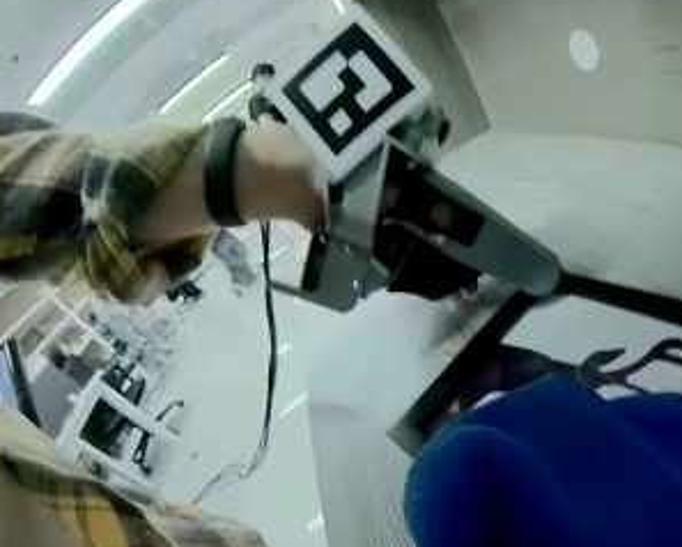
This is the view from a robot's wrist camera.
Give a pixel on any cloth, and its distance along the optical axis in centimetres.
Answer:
(630, 476), 6.4 cm
